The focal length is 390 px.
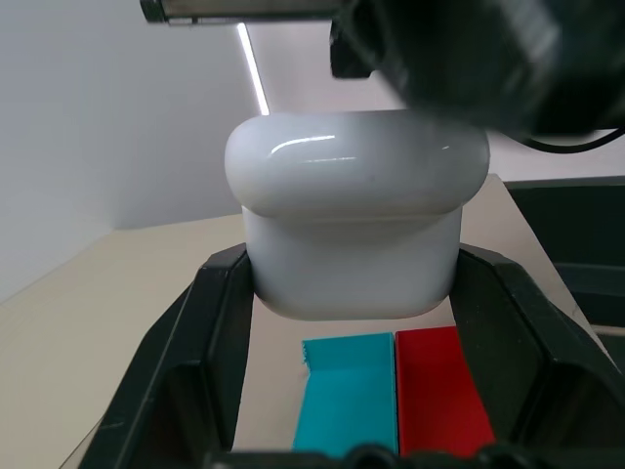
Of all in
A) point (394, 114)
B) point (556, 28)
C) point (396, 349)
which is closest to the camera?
point (556, 28)

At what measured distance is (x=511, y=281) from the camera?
2.86 inches

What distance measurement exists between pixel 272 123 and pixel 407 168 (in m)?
0.026

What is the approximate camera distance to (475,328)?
0.082m

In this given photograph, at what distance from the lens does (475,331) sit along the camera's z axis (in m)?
0.081

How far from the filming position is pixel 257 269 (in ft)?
0.292

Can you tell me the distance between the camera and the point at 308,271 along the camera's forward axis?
0.282 feet

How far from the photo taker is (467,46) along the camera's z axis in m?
0.058

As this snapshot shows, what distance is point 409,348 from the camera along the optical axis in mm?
275

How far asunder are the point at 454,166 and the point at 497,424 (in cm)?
4.8

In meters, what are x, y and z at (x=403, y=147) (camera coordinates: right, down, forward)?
(0.016, -0.016, 0.067)

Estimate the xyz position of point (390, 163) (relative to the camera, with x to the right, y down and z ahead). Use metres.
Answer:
(0.013, -0.013, 0.067)

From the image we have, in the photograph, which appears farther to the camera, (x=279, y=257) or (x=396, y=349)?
(x=396, y=349)

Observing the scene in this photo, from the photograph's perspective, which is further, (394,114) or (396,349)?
(396,349)

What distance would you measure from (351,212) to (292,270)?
2.1 centimetres

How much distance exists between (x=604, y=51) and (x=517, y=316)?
0.136 feet

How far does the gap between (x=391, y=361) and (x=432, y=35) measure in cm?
23.0

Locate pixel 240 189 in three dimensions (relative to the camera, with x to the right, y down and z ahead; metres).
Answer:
(-0.014, -0.009, 0.071)

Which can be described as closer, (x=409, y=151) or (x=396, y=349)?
(x=409, y=151)

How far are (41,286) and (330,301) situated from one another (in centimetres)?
72.8

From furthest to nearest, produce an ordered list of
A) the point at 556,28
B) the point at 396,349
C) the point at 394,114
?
the point at 396,349
the point at 394,114
the point at 556,28

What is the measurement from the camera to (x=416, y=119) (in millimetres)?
69

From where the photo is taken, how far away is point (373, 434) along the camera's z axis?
23.9cm
